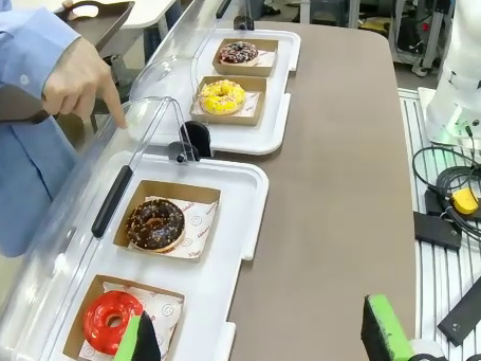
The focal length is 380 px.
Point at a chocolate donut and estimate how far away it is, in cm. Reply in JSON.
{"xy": [155, 224], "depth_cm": 59.2}
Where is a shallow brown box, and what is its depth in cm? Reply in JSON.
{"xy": [75, 338], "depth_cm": 46.7}
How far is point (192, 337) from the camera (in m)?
0.489
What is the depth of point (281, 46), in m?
0.961
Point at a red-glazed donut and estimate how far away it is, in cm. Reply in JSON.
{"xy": [113, 304], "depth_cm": 48.8}
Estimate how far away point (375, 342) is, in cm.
10.9
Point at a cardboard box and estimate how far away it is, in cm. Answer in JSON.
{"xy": [269, 47], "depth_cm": 95.7}
